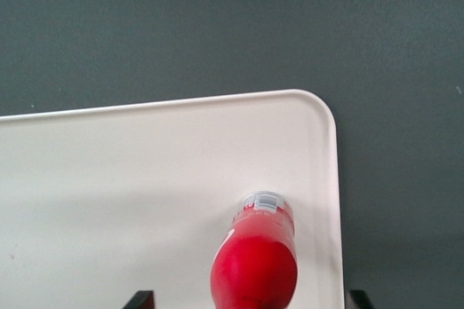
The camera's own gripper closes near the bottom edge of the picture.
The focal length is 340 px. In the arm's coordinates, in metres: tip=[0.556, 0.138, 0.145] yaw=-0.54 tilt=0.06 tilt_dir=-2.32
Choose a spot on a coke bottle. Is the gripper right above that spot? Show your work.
Coke bottle: at (254, 273)
Going straight down, the gripper lands at: (247, 298)
Gap right in the picture ~ 0.003 m
Gap up in the picture ~ 0.007 m
Picture right, in the arm's axes = (cos(yaw), sin(yaw)) = (cos(-0.54), sin(-0.54)) = (0.858, -0.514)
Picture up, in the arm's axes = (-sin(yaw), cos(yaw)) = (0.514, 0.858)
Move = gap right * picture right + gap up * picture up = 0.003 * (0.858, -0.514) + 0.007 * (0.514, 0.858) = (0.006, 0.004) m
New position = tip + move = (0.556, 0.138) + (0.006, 0.004) = (0.562, 0.142) m
Length of the move = sqrt(0.006**2 + 0.004**2) = 0.007 m
Lined up (within 0.02 m)? 0.007 < 0.02, so yes
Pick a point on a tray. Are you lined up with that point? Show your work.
Tray: at (115, 190)
Going straight down, the gripper lands at: (247, 298)
Gap right in the picture ~ -0.130 m
Gap up in the picture ~ 0.018 m
Picture right, in the arm's axes = (cos(yaw), sin(yaw)) = (cos(-0.54), sin(-0.54)) = (0.858, -0.514)
Picture up, in the arm's axes = (-sin(yaw), cos(yaw)) = (0.514, 0.858)
Move = gap right * picture right + gap up * picture up = -0.130 * (0.858, -0.514) + 0.018 * (0.514, 0.858) = (-0.102, 0.082) m
New position = tip + move = (0.556, 0.138) + (-0.102, 0.082) = (0.454, 0.220) m
Length of the move = sqrt((-0.102)**2 + 0.082**2) = 0.131 m
Lined up (within 0.02 m)? 0.131 >= 0.02, so no
